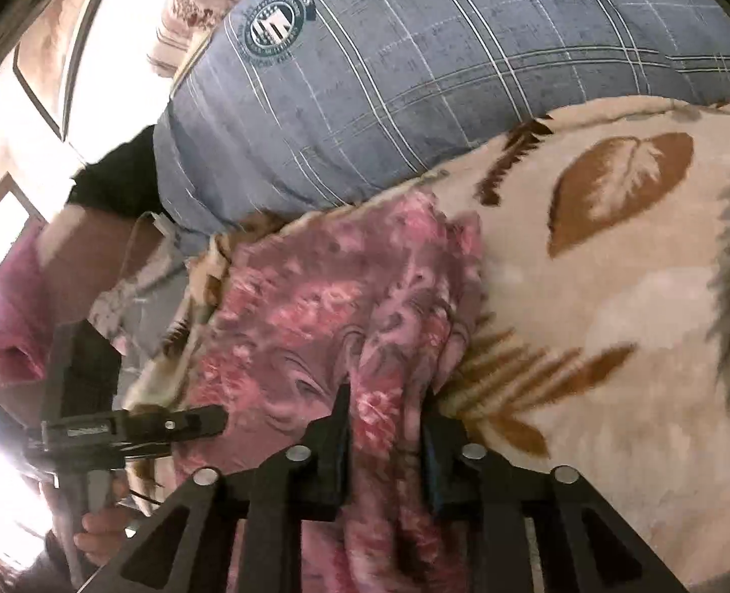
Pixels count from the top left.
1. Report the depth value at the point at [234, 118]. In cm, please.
roughly 43.1cm
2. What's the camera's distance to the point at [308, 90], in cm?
roughly 36.8cm
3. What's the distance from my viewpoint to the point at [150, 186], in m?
roughly 0.611m
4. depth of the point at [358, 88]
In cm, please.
roughly 33.6cm
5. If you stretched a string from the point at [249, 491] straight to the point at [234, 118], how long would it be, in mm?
roughly 542mm
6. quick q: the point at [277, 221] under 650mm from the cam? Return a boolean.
true
